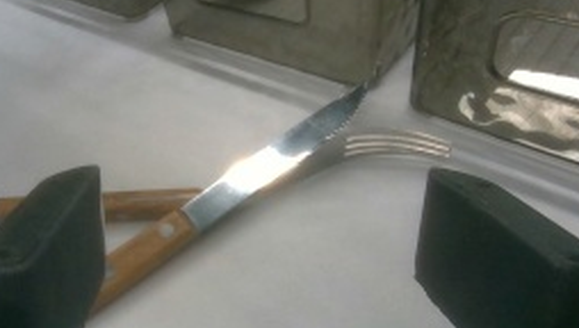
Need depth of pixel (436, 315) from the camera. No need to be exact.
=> About 7 in.
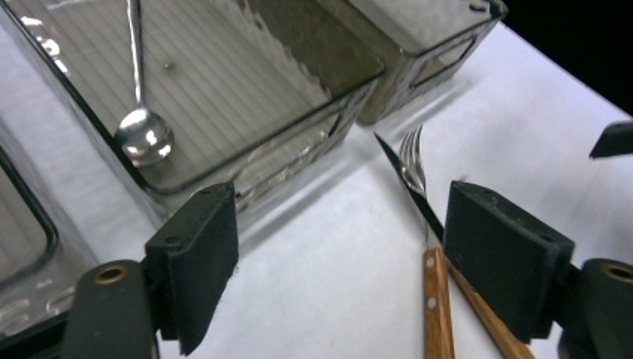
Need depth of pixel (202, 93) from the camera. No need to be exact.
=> About 10 in.
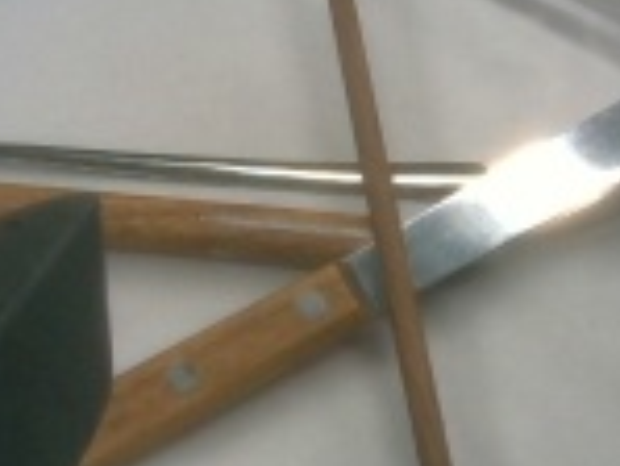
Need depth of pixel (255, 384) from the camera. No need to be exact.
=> About 7 in.
